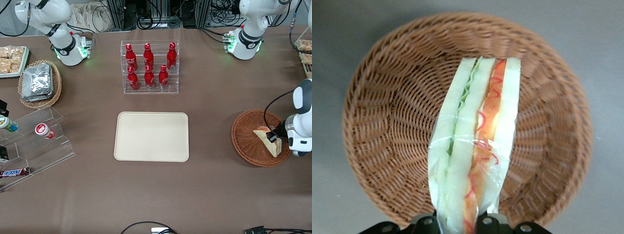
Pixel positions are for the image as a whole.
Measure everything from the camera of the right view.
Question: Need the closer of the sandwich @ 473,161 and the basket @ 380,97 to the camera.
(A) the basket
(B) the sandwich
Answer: B

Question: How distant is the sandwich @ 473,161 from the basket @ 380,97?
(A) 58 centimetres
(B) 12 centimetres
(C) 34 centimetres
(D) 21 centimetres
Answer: D

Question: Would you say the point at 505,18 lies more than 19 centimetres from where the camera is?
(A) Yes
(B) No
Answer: A

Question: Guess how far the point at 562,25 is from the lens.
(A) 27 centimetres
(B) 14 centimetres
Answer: A

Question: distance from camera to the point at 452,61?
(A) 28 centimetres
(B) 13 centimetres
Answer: A

